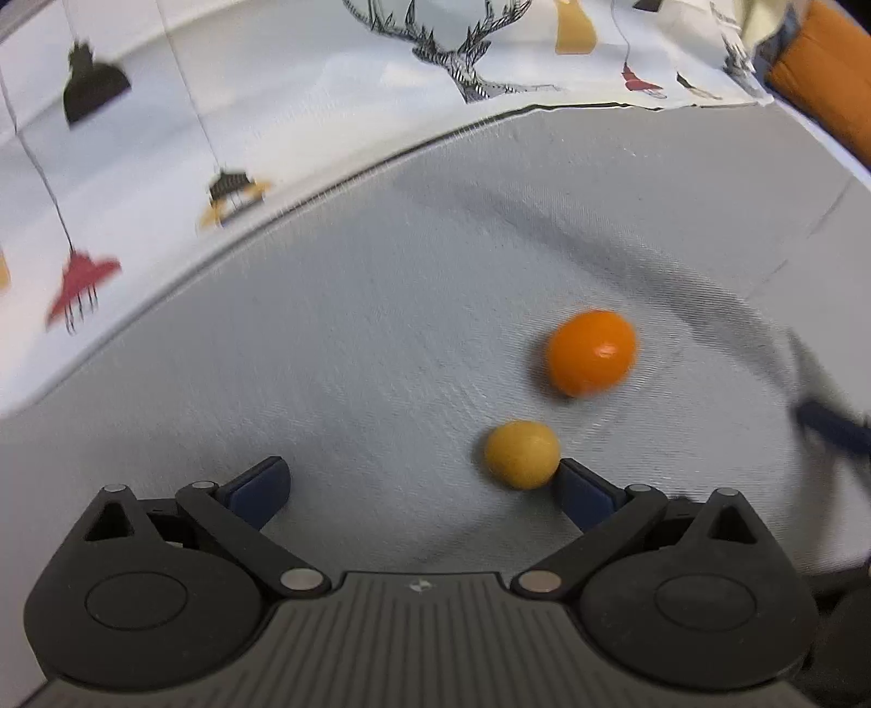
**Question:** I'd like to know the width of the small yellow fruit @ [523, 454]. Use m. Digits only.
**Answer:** 0.03

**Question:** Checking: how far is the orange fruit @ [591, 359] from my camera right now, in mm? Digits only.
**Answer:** 144

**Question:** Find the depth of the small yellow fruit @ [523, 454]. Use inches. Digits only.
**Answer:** 5

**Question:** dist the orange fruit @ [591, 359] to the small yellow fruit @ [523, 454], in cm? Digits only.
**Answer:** 4

